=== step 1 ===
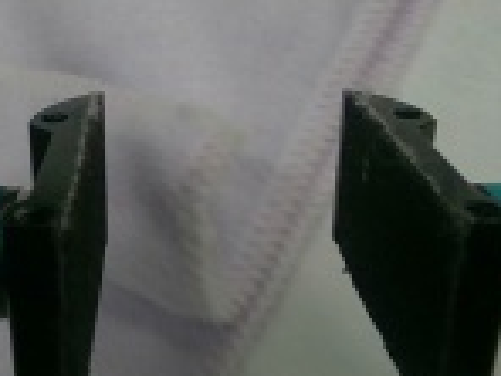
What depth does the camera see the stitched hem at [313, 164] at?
5.1 inches
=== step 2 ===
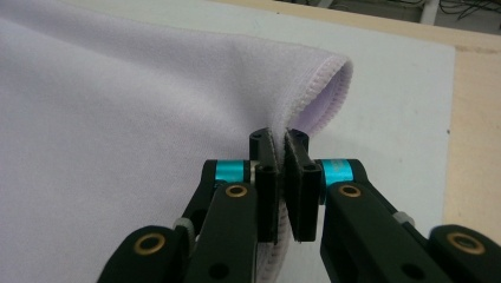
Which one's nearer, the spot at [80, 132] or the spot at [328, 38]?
the spot at [80, 132]
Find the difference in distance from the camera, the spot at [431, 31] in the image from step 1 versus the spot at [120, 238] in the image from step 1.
1.4 inches
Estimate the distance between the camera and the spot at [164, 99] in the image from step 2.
7.5 inches
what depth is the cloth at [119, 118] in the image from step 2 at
7.8 inches
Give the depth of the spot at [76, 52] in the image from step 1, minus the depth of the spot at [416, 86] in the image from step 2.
-2.1 inches
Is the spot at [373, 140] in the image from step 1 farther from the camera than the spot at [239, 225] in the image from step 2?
yes
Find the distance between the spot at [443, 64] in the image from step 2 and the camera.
9.5 inches
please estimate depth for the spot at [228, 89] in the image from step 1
6.3 inches
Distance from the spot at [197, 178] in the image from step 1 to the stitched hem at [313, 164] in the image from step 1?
0.9 inches
